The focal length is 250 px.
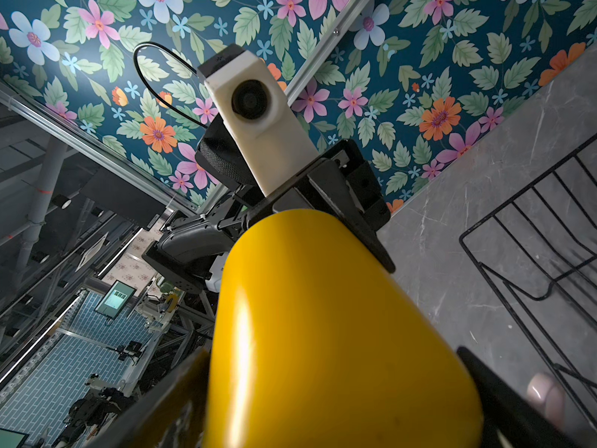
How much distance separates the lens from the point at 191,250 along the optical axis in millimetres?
389

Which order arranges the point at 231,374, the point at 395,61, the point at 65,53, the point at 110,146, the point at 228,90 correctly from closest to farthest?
the point at 231,374 → the point at 228,90 → the point at 395,61 → the point at 65,53 → the point at 110,146

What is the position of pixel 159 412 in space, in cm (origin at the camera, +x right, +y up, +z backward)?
(-4.0, -5.1, -7.9)

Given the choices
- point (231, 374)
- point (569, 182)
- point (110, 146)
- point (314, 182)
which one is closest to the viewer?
point (231, 374)

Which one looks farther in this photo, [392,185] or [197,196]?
[197,196]

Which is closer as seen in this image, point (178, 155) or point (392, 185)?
point (392, 185)

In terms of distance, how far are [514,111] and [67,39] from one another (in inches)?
39.13

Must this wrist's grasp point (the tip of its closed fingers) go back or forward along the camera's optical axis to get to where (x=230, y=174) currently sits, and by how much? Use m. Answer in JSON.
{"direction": "forward", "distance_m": 0.140}

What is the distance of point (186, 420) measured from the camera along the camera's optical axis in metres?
0.087

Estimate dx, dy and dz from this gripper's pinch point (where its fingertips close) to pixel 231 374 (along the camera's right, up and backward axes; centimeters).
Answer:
(-2.9, 1.0, 2.3)

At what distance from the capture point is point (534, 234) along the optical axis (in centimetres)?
34.8

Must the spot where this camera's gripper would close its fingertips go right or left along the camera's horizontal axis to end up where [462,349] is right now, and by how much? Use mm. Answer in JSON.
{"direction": "right", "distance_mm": 48}

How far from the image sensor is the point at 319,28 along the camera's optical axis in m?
0.522

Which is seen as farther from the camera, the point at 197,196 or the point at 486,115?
the point at 197,196

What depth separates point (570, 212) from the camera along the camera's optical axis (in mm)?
321

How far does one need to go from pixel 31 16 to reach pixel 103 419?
0.981 m

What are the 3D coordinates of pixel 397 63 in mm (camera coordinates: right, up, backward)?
(219, 330, -526)

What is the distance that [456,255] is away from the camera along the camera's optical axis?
0.444 m

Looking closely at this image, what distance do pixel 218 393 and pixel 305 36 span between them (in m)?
0.625

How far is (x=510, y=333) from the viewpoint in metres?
0.315

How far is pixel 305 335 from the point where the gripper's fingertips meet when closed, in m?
0.034

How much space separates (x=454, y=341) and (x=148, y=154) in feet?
2.717

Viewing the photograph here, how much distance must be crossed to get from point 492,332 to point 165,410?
416 millimetres

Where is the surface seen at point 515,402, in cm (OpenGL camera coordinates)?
(5.7, -4.4, -6.1)

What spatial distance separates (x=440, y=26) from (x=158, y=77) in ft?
2.091

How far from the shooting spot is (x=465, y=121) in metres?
0.567

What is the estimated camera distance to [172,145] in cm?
71.4
